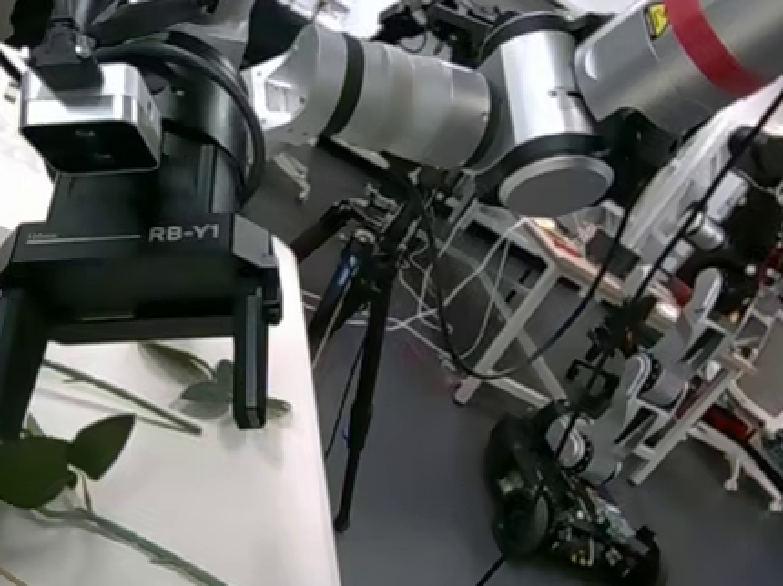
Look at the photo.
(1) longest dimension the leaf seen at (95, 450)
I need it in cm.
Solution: 4.2 centimeters
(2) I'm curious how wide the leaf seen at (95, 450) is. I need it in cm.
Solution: 2.7 centimeters
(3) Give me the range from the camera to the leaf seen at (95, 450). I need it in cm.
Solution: 43.4 centimeters
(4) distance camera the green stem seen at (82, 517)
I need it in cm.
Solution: 44.5 centimeters
